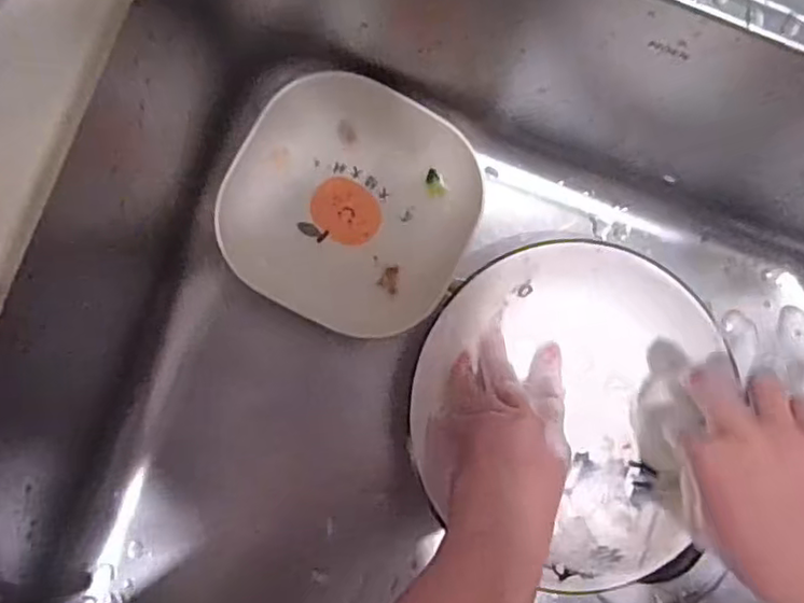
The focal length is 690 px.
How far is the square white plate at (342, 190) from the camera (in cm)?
41.9
